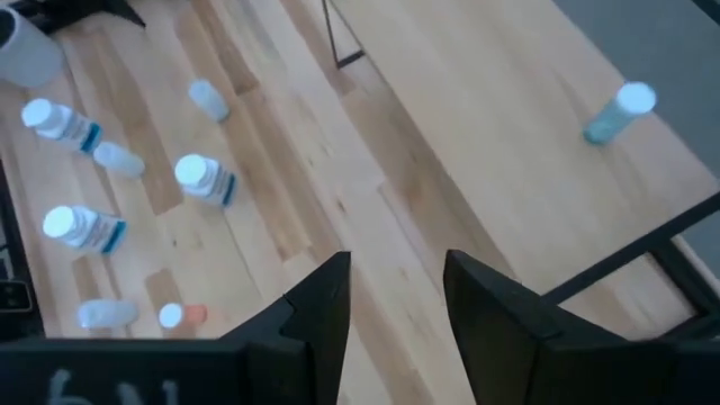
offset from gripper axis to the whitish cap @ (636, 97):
Right by 19.4 centimeters; up by 3.7 centimeters
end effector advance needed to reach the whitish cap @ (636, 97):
18.7 centimeters
